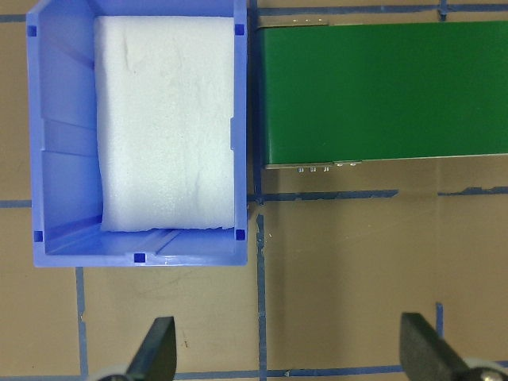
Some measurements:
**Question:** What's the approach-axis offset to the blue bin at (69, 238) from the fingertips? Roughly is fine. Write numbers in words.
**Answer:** twenty-three centimetres

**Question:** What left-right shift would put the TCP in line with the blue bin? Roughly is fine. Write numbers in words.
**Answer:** left: twenty-one centimetres

